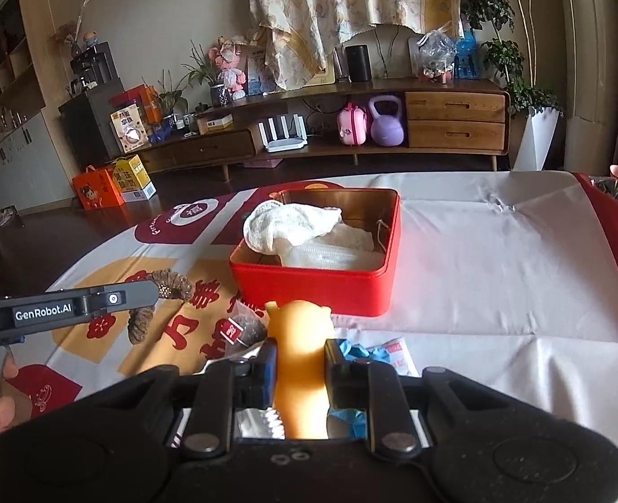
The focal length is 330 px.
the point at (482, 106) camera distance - 1.3 meters
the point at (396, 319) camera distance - 0.3 meters
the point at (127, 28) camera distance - 1.7 meters
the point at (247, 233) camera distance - 0.4 meters
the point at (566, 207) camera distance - 0.4 meters
